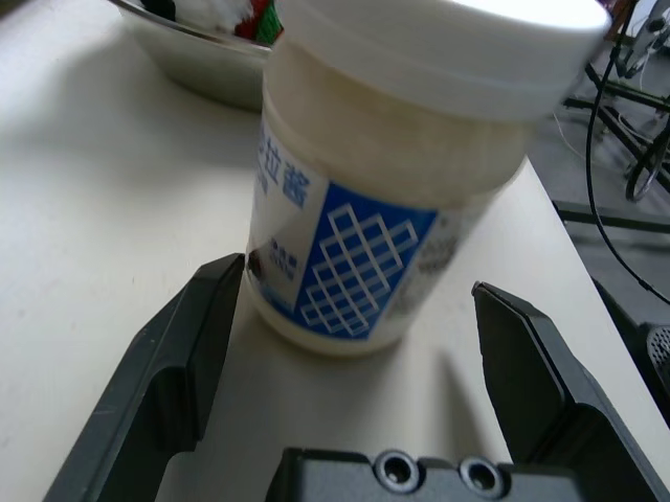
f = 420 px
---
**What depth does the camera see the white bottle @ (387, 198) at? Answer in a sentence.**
The white bottle @ (387, 198) appears at a camera distance of 76 mm.

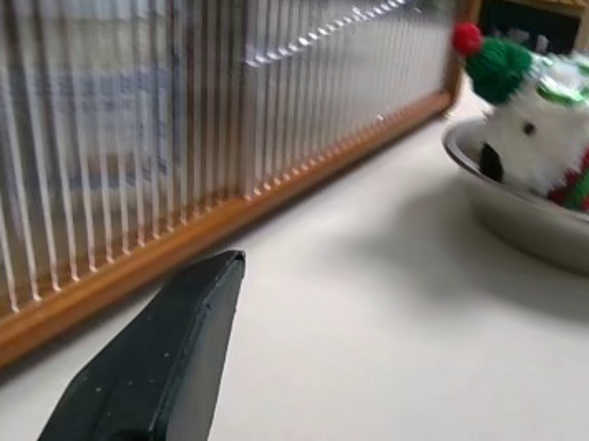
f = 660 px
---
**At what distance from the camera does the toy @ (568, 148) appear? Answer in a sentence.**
The camera is separated from the toy @ (568, 148) by 312 mm.

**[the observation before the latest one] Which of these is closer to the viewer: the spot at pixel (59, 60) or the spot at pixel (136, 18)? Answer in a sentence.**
Depth-wise, of the spot at pixel (59, 60) and the spot at pixel (136, 18), the nearer is the spot at pixel (136, 18).

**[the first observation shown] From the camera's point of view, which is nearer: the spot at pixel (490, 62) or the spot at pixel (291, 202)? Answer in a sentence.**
Between the spot at pixel (291, 202) and the spot at pixel (490, 62), the nearer to the camera turns out to be the spot at pixel (490, 62).

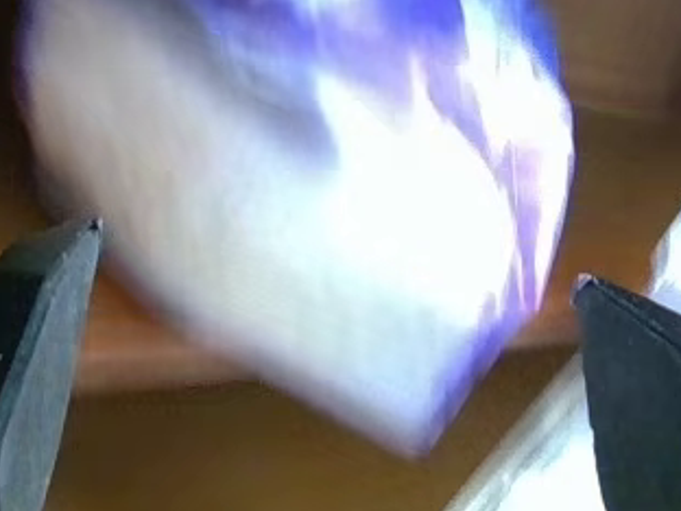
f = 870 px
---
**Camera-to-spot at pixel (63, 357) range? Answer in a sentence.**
The camera is separated from the spot at pixel (63, 357) by 102 mm.

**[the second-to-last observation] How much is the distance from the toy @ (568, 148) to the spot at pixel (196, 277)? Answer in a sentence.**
The toy @ (568, 148) and the spot at pixel (196, 277) are 266 mm apart.

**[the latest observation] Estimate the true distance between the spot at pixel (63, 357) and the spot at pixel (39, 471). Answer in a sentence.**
The direct distance between the spot at pixel (63, 357) and the spot at pixel (39, 471) works out to 15 mm.

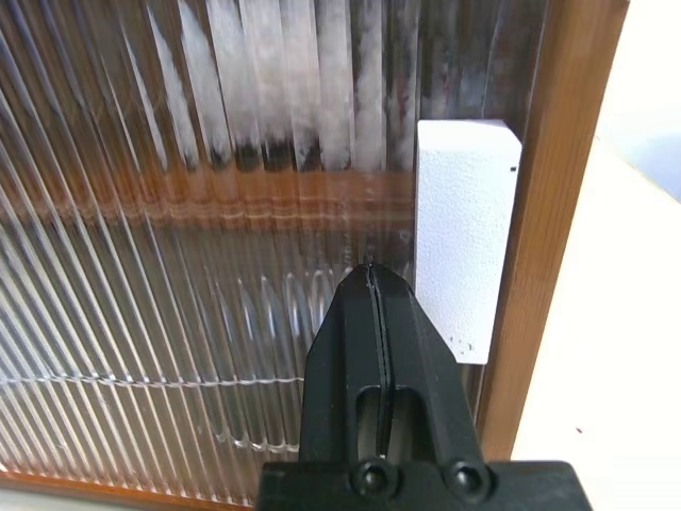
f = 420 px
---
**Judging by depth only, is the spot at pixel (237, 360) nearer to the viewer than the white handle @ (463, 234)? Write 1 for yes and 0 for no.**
0

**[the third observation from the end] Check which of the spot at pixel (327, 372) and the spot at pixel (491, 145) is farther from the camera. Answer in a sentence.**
Comparing how far the spot at pixel (327, 372) and the spot at pixel (491, 145) are from the camera, the farther is the spot at pixel (491, 145).

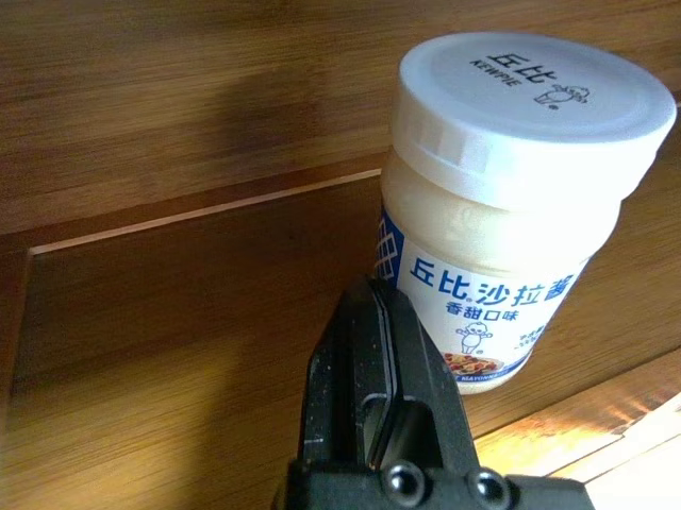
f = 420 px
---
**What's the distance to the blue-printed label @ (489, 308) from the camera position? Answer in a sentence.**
From where the picture was taken, the blue-printed label @ (489, 308) is about 98 mm away.

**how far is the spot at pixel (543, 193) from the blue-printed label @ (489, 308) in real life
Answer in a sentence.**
The estimated distance from the spot at pixel (543, 193) to the blue-printed label @ (489, 308) is 35 mm.

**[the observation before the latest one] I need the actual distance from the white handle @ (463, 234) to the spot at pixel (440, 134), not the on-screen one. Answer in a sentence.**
Taking depth into account, the white handle @ (463, 234) and the spot at pixel (440, 134) are 21 mm apart.

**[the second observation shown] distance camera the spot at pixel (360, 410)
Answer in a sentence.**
The spot at pixel (360, 410) is at a depth of 243 mm.

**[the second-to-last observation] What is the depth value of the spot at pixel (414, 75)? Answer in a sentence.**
The camera depth at the spot at pixel (414, 75) is 82 mm.

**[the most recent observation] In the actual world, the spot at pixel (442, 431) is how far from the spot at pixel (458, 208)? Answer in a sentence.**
The estimated distance from the spot at pixel (458, 208) to the spot at pixel (442, 431) is 40 mm.

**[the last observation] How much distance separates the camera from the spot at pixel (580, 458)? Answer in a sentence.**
In camera coordinates, the spot at pixel (580, 458) has a depth of 125 mm.

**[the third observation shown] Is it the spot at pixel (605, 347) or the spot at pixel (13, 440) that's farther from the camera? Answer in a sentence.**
When the spot at pixel (605, 347) and the spot at pixel (13, 440) are compared by camera distance, the farther is the spot at pixel (605, 347).

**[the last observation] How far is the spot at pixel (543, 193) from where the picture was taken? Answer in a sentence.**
The distance between the lens and the spot at pixel (543, 193) is 71 mm.

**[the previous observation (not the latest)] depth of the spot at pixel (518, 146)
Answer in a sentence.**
The spot at pixel (518, 146) has a depth from the camera of 77 mm.

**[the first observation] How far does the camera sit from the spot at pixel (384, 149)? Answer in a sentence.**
The distance from the camera to the spot at pixel (384, 149) is 70 mm.

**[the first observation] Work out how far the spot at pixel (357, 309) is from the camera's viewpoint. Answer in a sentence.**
The spot at pixel (357, 309) appears at a camera distance of 99 mm.

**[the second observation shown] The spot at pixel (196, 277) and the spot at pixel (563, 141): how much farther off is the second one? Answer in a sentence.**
Behind the spot at pixel (196, 277), at a greater camera distance, sits the spot at pixel (563, 141), by 215 mm.

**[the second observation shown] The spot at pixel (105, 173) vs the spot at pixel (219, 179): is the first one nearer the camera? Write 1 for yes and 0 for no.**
1

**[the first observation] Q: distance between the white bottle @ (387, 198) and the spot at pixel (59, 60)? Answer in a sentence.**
The spot at pixel (59, 60) lies at a distance from the white bottle @ (387, 198) of about 209 mm.

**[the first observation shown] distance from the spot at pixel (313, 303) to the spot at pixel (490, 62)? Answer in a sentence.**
As the crow flies, the spot at pixel (313, 303) to the spot at pixel (490, 62) is 64 mm.

